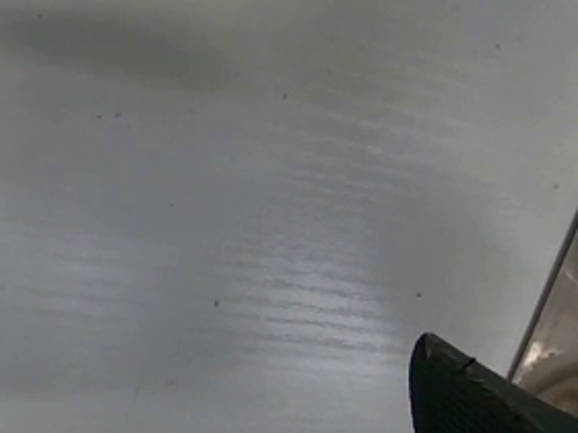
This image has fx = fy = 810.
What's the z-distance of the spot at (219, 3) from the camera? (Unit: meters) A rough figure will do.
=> 0.18 m.
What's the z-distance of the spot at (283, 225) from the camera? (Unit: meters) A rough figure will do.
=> 0.20 m.
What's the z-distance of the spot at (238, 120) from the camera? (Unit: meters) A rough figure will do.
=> 0.19 m.
